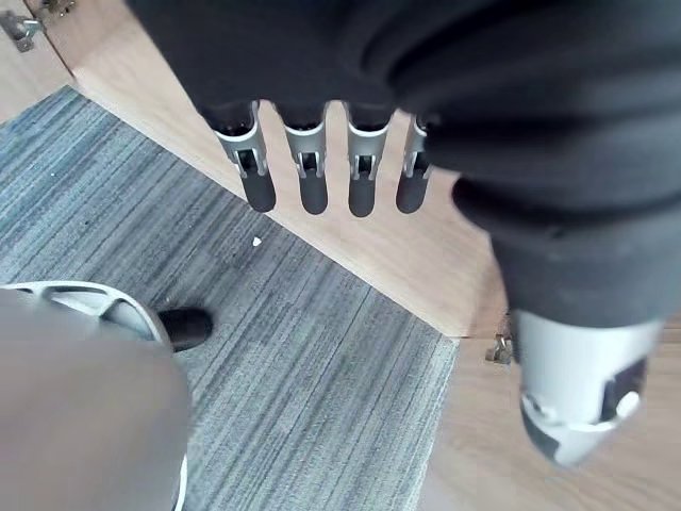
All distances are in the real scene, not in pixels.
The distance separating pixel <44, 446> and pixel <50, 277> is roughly 18.4 inches.
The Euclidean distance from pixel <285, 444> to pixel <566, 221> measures 24.6 inches.
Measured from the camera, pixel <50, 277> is 20.1 inches away.
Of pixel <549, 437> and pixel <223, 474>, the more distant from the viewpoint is pixel <223, 474>.
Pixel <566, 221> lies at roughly 1.6 inches from the camera.
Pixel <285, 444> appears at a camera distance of 22.1 inches.
